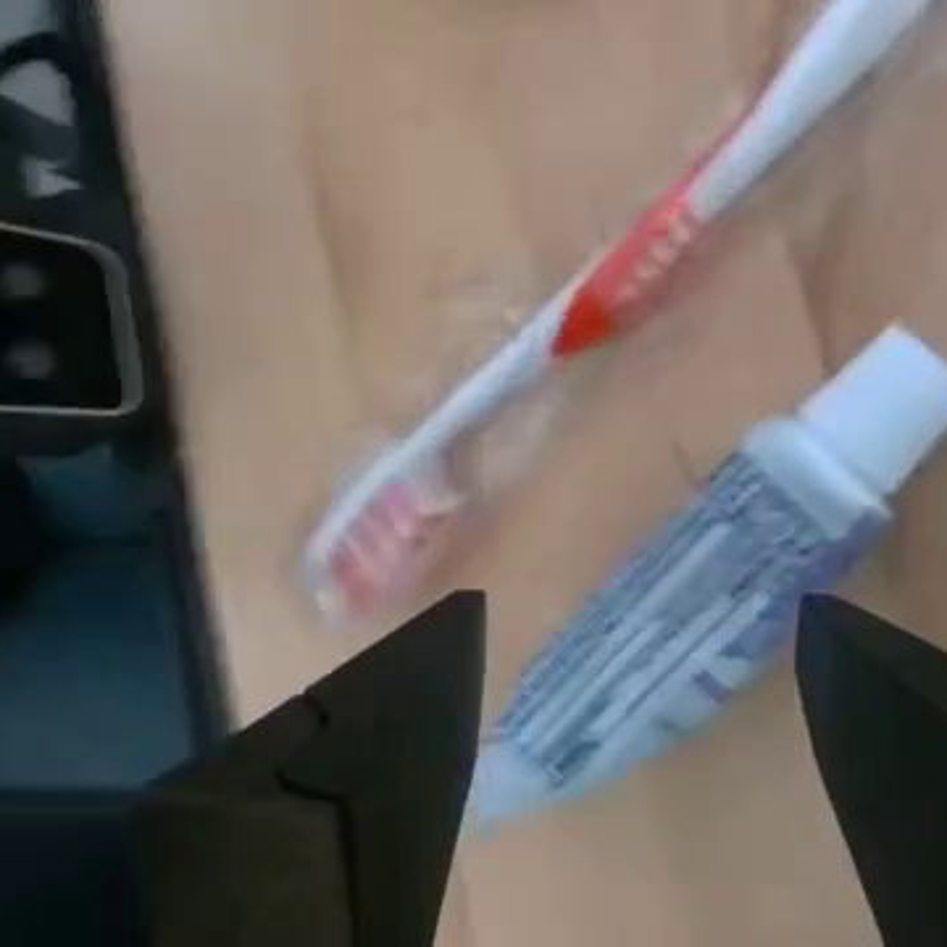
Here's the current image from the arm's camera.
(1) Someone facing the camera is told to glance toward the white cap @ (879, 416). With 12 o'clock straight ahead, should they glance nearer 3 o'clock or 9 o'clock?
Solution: 9 o'clock.
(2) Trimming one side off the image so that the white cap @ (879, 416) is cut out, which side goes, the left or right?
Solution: Right.
